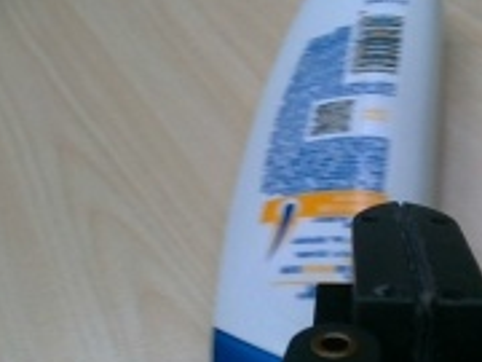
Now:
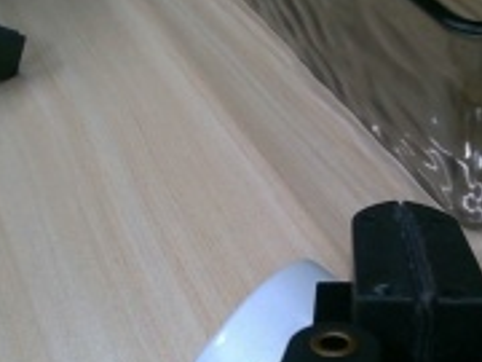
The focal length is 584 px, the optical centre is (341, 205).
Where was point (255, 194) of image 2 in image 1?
out of view
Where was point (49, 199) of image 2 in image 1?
[121, 9]
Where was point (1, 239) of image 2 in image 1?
[88, 35]
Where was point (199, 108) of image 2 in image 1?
out of view
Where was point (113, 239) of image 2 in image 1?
[173, 25]
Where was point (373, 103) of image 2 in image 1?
out of view
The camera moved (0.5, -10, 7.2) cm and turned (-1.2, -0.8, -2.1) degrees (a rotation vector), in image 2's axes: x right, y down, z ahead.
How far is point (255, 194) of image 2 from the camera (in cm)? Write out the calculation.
Same point in image 1: out of view, so can't triangulate
Estimated depth ≈ 19.0 cm
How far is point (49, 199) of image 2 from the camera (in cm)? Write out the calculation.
Same point in image 1: (121, 9)
Lens distortion: small
With the camera's turn undone = (121, 9) rotated by (1.2, 0.8, 2.1) degrees = (136, -11)
Disparity in y = -11 - 199 = -210 px
Pixels from centre = -11 - 205 = -216 px
Depth = (focal length * move down - pixels from centre * move ahead) / disparity = (584 * (-10) - (-216) * 7.2) / (-210) = (-5840 - (-1555.2)) / (-210) = -4284.8 / (-210) = 20.4 cm
